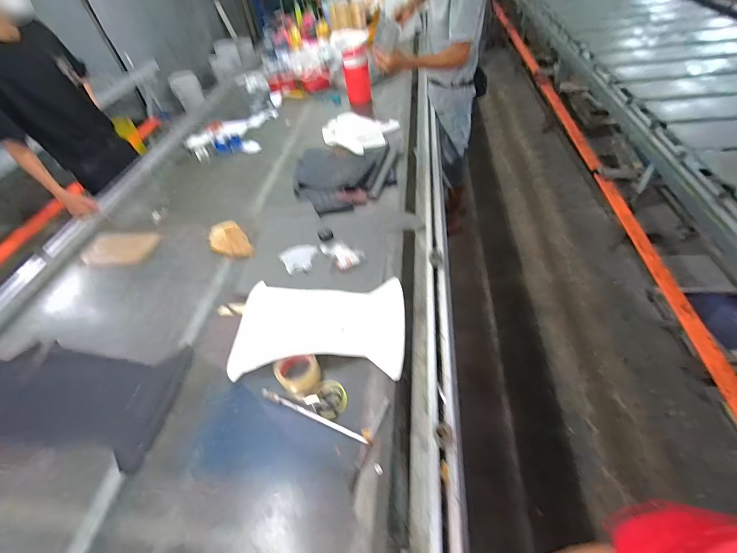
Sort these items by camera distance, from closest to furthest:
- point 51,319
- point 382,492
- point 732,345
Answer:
point 382,492
point 51,319
point 732,345

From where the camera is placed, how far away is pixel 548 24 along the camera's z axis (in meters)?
1.932

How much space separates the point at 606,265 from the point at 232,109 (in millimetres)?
2201

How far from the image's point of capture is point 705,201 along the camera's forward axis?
103.9cm

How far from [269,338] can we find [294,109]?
1.429 meters

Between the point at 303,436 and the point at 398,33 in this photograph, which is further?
the point at 398,33

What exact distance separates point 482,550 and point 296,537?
845 mm

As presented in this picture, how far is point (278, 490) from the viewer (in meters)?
0.689

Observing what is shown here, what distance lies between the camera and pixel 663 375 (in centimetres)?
133.9

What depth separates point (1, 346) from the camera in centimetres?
97.7

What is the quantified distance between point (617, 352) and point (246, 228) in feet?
5.366

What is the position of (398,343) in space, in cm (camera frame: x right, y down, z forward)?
(7.6, 16.9, 86.8)

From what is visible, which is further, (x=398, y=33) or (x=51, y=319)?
(x=398, y=33)

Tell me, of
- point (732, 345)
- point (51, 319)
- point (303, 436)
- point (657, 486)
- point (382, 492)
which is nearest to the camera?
point (382, 492)

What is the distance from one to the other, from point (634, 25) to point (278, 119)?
79.96 inches

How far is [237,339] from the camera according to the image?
0.898m

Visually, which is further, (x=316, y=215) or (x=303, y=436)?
(x=316, y=215)

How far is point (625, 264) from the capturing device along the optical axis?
1.796 meters

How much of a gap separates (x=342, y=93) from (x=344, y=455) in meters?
1.830

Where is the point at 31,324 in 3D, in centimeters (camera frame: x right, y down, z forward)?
(-101.1, 14.3, 102.7)

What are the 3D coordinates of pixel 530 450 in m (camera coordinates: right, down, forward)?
(0.596, 0.640, 1.263)

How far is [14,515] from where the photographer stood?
69.1 centimetres

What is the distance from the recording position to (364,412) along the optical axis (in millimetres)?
756
